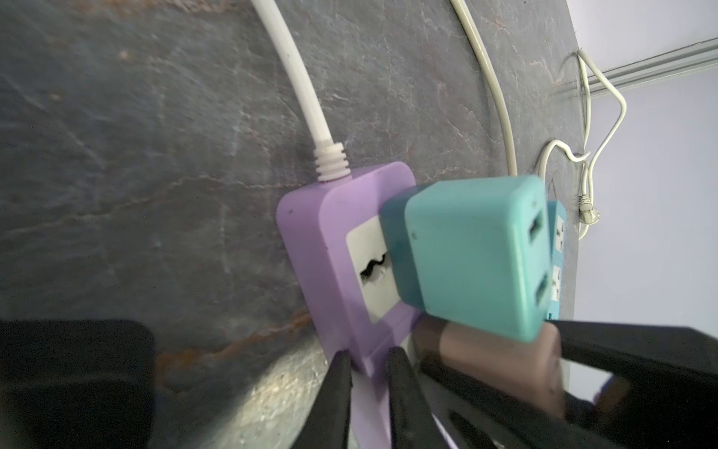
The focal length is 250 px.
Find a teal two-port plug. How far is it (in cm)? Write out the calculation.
Pixel: (465, 231)
Opposite edges: (461, 180), (470, 325)
Size in pixels = sqrt((470 - 461)^2 + (325 - 180)^2) = 145 px
Real size ≈ 4.2 cm
Distance = focal length * real size / size in pixels = 250 * 4.2 / 145 = 7.2 cm
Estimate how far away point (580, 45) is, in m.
0.51
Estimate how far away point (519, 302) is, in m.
0.06
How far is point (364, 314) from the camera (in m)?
0.09
